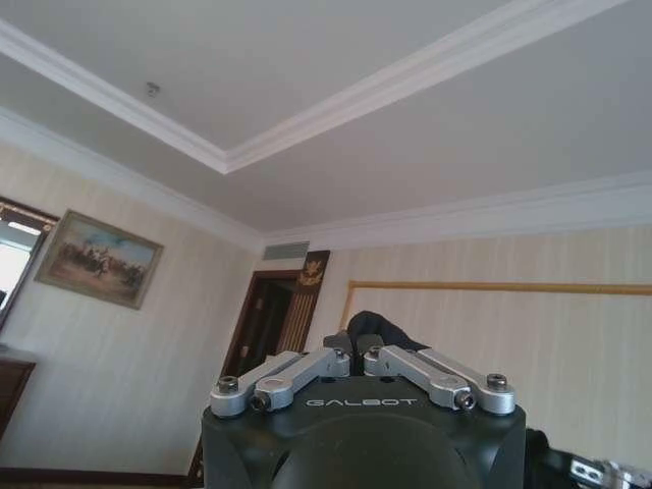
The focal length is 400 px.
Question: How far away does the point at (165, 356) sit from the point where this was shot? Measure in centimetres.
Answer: 357.9 cm

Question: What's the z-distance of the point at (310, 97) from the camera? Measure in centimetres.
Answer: 206.1 cm

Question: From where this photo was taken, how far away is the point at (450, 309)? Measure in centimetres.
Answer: 230.3 cm

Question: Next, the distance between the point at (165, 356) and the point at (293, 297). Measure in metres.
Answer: 1.292 m

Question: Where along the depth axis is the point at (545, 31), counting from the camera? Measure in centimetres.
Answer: 125.5 cm

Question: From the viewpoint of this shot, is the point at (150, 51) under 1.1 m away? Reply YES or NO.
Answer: NO

